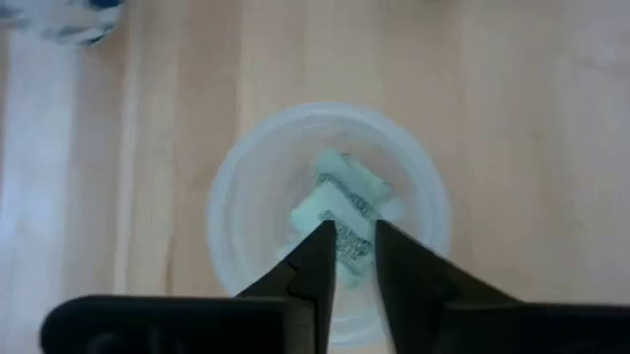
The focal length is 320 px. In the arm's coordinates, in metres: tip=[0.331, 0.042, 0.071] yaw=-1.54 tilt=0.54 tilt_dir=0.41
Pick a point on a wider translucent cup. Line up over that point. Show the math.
Wider translucent cup: pixel (236, 168)
Going straight down, the gripper lands at: (364, 233)
Gap right in the image ~ -0.058 m
Gap up in the image ~ 0.032 m
Image right, in the arm's axes = (cos(yaw), sin(yaw)) = (cos(-1.54), sin(-1.54)) = (0.031, -1.000)
Image up, in the arm's axes = (-sin(yaw), cos(yaw)) = (1.000, 0.031)
Move = gap right * image right + gap up * image up = -0.058 * (0.031, -1.000) + 0.032 * (1.000, 0.031) = (0.030, 0.059) m
Goal = tip + move = (0.331, 0.042) + (0.030, 0.059) = (0.361, 0.101) m
Distance to move = sqrt(0.030**2 + 0.059**2) = 0.066 m
Lined up before moving (within 0.02 m)? 0.066 >= 0.02, so no
